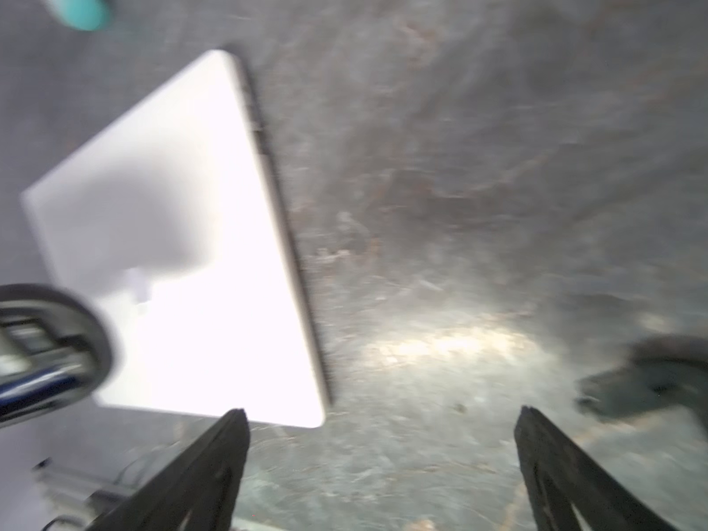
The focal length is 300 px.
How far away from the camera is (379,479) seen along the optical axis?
191 millimetres

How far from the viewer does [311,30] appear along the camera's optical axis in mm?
150

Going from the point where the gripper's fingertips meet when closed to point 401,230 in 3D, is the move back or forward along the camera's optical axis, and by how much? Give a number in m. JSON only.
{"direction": "forward", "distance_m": 0.053}

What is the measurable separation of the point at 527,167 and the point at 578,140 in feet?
0.064

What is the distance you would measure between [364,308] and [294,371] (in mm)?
60

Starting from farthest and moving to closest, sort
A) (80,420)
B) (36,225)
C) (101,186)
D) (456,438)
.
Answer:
(80,420)
(36,225)
(101,186)
(456,438)

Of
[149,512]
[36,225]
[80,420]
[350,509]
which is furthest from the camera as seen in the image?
[80,420]

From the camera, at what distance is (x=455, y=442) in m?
0.159

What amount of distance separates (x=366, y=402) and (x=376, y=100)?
0.158 metres

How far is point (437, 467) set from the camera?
168mm

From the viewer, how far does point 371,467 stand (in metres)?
0.192

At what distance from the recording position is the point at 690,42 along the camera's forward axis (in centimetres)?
8.6

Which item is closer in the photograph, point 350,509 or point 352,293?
point 352,293

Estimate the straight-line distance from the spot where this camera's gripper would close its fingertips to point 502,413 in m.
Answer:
0.082

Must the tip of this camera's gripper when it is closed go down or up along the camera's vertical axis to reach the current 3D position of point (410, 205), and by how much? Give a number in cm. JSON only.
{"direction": "up", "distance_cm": 7.6}

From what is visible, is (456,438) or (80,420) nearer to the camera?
(456,438)

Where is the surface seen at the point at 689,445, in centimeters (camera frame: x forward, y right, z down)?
(10.8, 13.4, 6.7)

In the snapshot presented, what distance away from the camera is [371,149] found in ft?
0.485

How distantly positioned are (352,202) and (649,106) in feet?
0.409

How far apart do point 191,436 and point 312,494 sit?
0.135 metres

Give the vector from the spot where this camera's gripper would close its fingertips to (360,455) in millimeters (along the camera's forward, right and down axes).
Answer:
(99, -4, 65)

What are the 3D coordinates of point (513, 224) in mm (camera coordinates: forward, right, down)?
(123, 70, -17)

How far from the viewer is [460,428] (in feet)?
0.513

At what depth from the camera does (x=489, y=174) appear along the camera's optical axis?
12.4 centimetres

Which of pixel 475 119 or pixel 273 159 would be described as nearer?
pixel 475 119

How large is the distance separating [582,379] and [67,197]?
40.1cm

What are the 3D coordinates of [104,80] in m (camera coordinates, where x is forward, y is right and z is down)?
(0.241, -0.188, -0.131)
